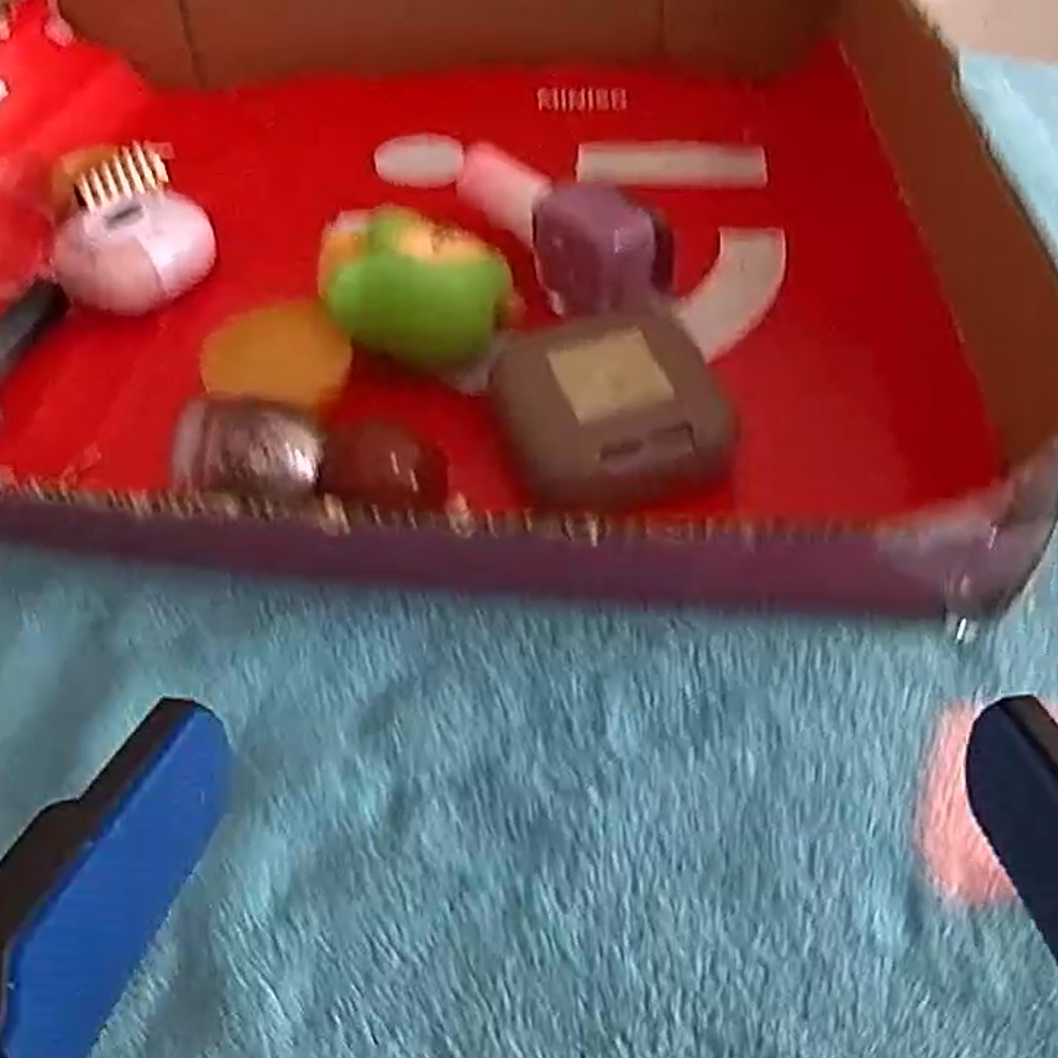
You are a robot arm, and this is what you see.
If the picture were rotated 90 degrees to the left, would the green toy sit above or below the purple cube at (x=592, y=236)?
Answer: below
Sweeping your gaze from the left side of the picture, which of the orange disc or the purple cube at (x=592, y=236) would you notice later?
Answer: the purple cube
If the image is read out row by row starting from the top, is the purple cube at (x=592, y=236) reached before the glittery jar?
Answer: yes
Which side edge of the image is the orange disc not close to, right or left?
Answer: right
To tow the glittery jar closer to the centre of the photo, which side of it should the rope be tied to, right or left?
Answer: right
